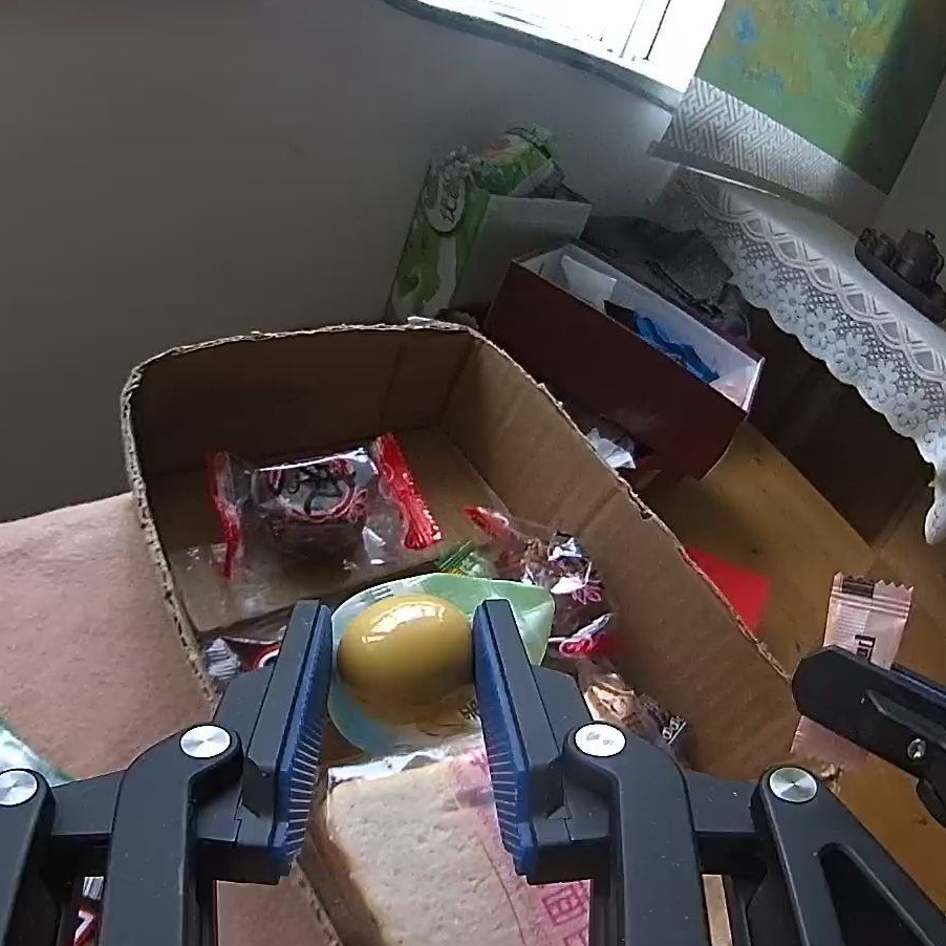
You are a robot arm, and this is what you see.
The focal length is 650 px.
- If told to leave out the wider object, which of the cardboard box at (562, 335) or the yellow egg-shaped snack would you keep?
= the yellow egg-shaped snack
- If the cardboard box at (562, 335) were used as a stand-in for the size of the yellow egg-shaped snack, would that underestimate or overestimate the size of the yellow egg-shaped snack?
= overestimate
